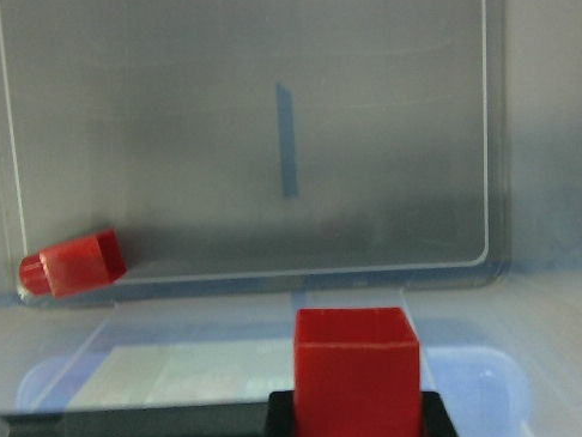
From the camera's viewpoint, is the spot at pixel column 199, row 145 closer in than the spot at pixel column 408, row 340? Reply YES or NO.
NO
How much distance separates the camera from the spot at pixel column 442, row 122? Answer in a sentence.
The distance from the camera to the spot at pixel column 442, row 122 is 348 millimeters.
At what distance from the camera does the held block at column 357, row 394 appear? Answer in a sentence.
Looking through the camera, the held block at column 357, row 394 is about 139 millimeters away.
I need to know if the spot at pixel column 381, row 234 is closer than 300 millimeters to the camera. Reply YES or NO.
NO
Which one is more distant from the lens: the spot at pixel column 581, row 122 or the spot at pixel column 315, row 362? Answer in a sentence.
Seen from the camera, of the spot at pixel column 581, row 122 and the spot at pixel column 315, row 362 the further one is the spot at pixel column 581, row 122.
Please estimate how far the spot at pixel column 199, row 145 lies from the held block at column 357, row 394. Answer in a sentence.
A straight line from the spot at pixel column 199, row 145 to the held block at column 357, row 394 would be 248 millimeters long.
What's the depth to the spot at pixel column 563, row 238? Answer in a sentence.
The depth of the spot at pixel column 563, row 238 is 355 millimeters.
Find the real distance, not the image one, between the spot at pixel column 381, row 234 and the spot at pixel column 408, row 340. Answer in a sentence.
The straight-line distance between the spot at pixel column 381, row 234 and the spot at pixel column 408, row 340 is 223 millimeters.
